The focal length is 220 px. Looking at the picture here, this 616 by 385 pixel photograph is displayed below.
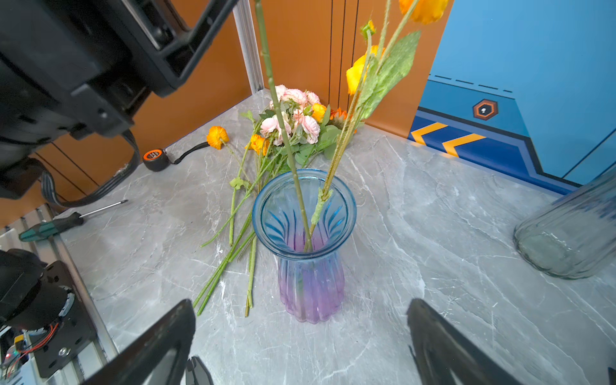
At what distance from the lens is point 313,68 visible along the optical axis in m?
0.702

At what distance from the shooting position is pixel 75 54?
0.079 m

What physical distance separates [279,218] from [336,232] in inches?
2.59

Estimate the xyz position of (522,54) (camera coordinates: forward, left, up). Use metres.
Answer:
(0.400, -0.413, 0.228)

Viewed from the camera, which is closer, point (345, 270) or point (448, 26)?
point (345, 270)

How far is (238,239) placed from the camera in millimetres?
426

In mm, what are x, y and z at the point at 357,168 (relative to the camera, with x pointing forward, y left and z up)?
(547, -144, 41)

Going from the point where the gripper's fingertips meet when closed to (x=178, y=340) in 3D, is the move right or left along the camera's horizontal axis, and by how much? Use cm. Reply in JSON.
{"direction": "left", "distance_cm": 4.6}

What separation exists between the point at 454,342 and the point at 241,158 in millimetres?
592

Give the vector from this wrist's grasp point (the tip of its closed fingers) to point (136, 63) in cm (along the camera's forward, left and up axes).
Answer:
(0.8, 7.6, 10.5)

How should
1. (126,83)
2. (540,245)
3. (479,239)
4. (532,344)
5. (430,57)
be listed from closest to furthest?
(126,83)
(532,344)
(540,245)
(479,239)
(430,57)

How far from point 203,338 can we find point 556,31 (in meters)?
0.746

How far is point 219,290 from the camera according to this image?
0.382m

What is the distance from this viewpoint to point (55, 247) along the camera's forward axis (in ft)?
1.519

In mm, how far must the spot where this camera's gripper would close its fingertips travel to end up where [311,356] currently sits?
286

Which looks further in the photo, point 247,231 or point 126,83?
point 247,231

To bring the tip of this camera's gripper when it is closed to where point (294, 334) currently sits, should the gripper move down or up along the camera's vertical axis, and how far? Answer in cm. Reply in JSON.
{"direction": "down", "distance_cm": 16.4}

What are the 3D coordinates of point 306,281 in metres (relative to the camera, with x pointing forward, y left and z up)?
(0.252, -0.007, -0.104)

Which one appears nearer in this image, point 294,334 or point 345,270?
point 294,334

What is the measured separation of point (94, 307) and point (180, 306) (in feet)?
1.495

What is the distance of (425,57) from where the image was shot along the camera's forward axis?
49.7cm

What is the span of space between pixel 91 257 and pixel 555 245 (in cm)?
83.1

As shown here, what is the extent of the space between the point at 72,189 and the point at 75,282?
0.300 m

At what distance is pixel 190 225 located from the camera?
0.473m

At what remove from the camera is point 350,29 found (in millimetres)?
564

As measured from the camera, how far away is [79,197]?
23.54 inches

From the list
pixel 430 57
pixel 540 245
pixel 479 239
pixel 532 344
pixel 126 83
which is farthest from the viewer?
pixel 430 57
